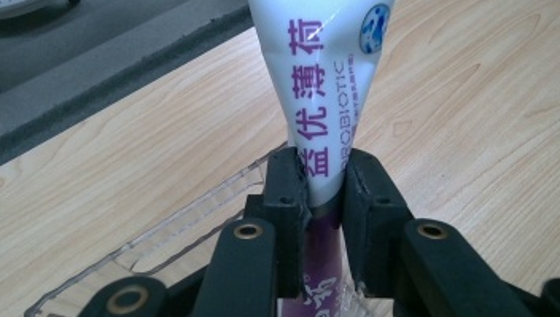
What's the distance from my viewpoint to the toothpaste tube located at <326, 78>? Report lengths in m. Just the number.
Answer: 0.078
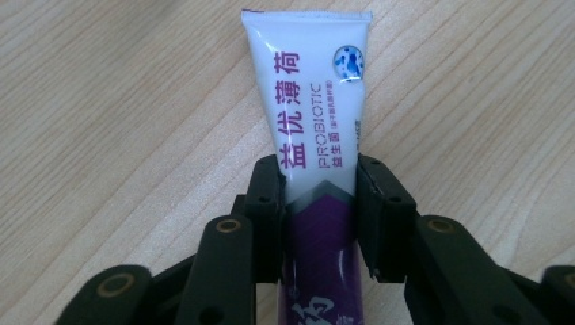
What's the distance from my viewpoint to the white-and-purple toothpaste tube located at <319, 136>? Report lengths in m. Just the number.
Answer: 0.084
